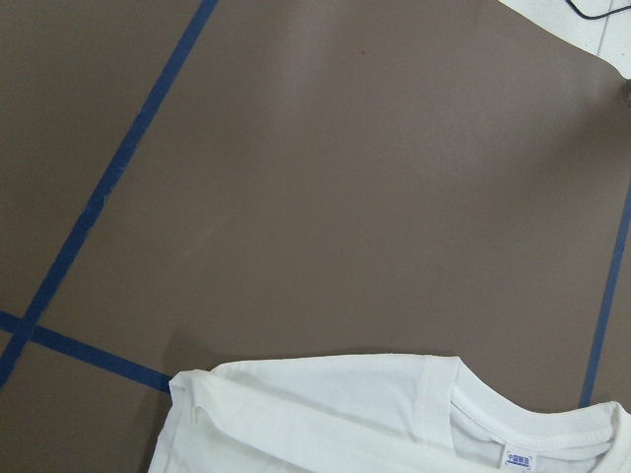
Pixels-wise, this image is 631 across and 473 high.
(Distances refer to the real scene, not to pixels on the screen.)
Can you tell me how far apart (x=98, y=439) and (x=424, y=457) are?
0.215 m

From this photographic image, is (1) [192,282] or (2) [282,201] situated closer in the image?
(1) [192,282]

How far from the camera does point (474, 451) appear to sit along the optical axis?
0.336 metres

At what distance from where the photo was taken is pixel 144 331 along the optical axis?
290mm

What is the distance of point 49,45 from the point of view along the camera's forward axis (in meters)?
0.303

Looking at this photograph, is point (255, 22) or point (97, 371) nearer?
point (97, 371)

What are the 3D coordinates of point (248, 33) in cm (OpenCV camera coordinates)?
(-5.0, -15.4, 34.3)

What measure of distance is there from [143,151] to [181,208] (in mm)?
46

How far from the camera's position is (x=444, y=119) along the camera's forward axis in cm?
37.7

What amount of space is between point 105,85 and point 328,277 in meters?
0.201

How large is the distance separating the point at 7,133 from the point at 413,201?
281 mm

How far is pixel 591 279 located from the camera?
39.0 centimetres

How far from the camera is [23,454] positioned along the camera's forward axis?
0.858ft

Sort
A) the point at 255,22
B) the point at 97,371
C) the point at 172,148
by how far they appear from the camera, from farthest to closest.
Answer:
the point at 255,22 → the point at 172,148 → the point at 97,371

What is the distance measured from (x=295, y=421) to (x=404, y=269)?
133 millimetres

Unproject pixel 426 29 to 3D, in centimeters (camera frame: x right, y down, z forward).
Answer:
(9.3, -17.8, 38.8)

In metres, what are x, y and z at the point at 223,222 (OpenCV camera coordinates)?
(-0.064, -0.012, 0.314)

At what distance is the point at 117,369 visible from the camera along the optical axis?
283 mm

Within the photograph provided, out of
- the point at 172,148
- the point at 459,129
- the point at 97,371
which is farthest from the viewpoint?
the point at 459,129

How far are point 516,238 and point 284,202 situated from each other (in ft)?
0.639

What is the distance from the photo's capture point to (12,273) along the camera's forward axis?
275mm

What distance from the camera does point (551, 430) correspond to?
354 mm

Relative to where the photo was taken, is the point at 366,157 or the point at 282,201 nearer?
the point at 282,201
